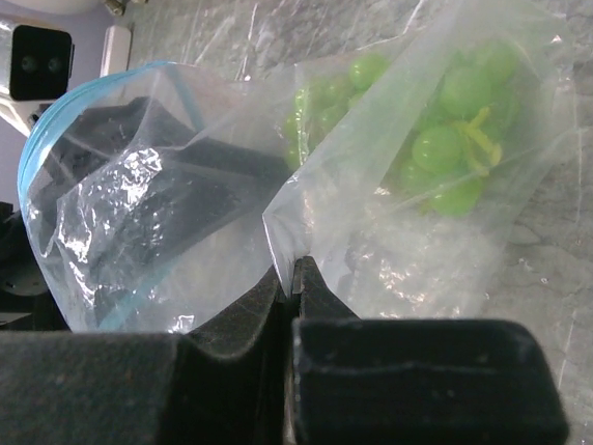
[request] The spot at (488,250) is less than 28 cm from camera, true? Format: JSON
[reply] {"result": true}
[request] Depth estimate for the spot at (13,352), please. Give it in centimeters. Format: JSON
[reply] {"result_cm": 3.6}
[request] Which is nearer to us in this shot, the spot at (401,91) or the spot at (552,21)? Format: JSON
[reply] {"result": "spot at (552,21)"}
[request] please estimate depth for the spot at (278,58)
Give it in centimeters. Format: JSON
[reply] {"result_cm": 30.6}
